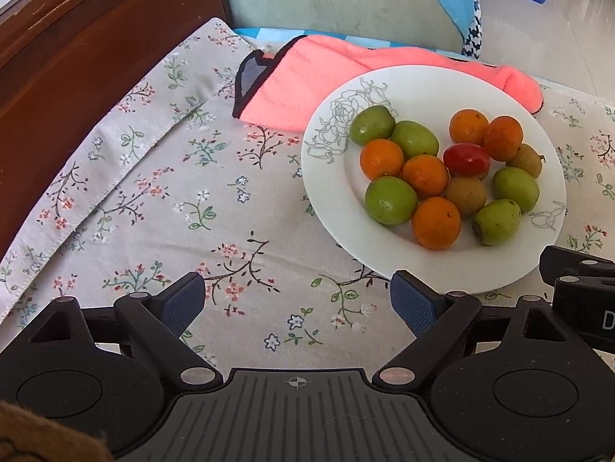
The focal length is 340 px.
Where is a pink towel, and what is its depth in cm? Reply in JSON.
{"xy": [298, 85], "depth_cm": 28.7}
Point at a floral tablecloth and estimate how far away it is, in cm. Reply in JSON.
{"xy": [125, 199], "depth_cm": 26.5}
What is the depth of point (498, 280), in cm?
17.5
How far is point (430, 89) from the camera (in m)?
0.27
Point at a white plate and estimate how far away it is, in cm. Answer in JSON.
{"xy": [330, 171], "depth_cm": 23.4}
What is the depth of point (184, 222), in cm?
23.9
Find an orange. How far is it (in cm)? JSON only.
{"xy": [436, 223], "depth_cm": 18.6}
